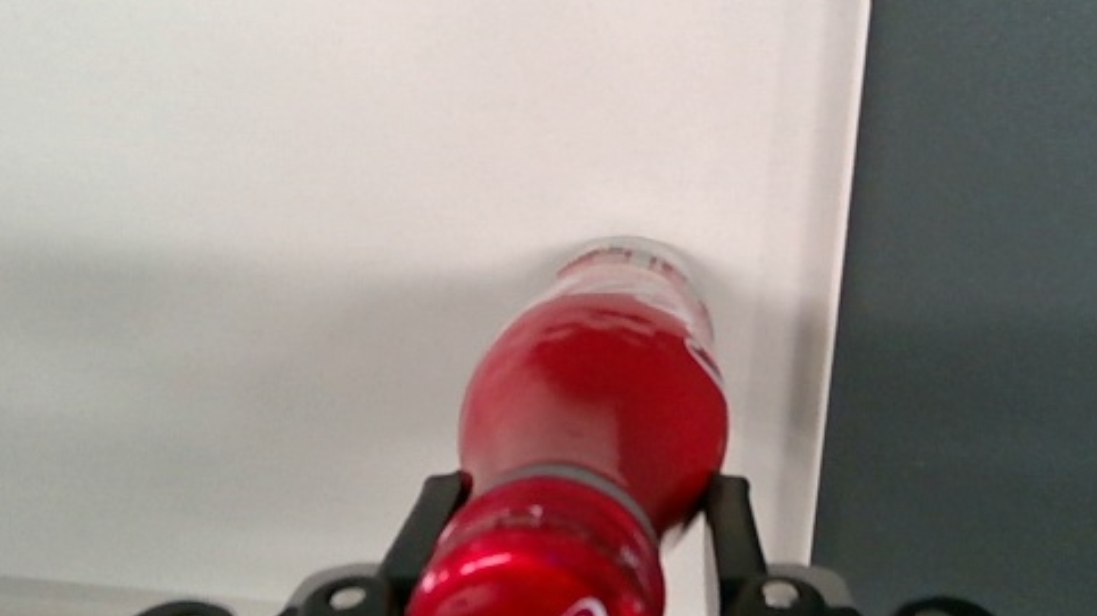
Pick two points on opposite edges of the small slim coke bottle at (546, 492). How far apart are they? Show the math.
Physical size ≈ 3.5 cm
Edge pixels: (464, 466), (668, 531)
Apparent size = √((668 − 464)² + (531 − 466)²) = 214 px
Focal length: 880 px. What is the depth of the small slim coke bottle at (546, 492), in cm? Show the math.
Distance from the camera = focal length × physical size / apparent size = 880 × 3.5 / 214 = 14.4 cm
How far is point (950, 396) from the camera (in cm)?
28.9
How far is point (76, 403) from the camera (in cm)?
29.7
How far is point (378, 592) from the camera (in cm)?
11.1
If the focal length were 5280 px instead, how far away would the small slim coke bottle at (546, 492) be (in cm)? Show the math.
Distance from the camera = focal length × physical size / apparent size = 5280 × 3.5 / 214 = 86.4 cm
